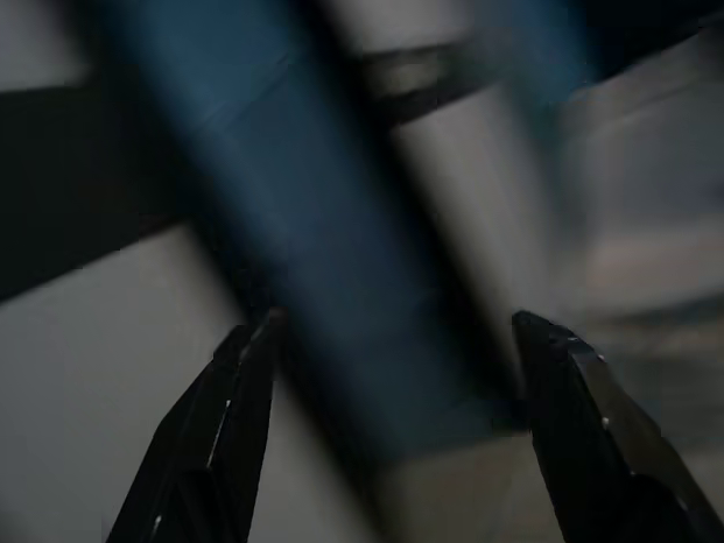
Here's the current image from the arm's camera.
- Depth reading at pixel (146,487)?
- around 2.6 in
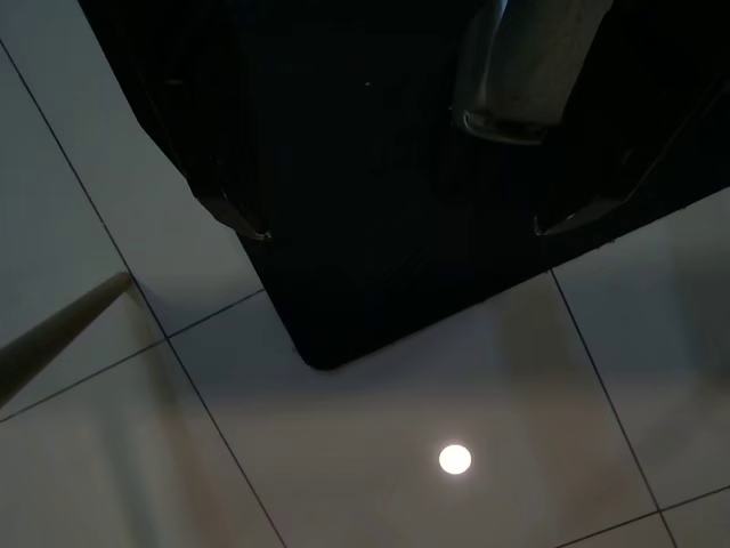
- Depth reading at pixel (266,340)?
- around 27.9 in
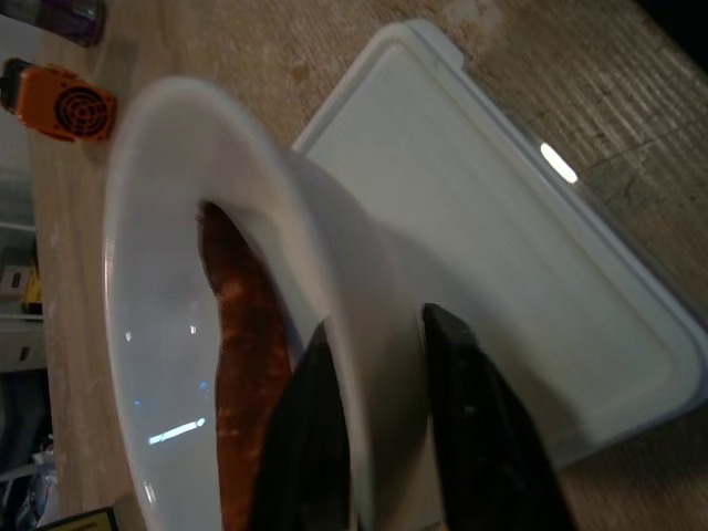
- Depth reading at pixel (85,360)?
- around 16.8 in
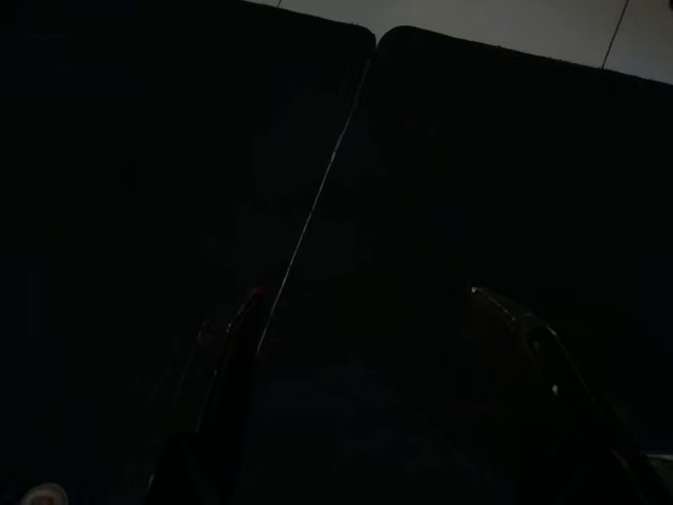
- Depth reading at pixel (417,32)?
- around 29.4 in
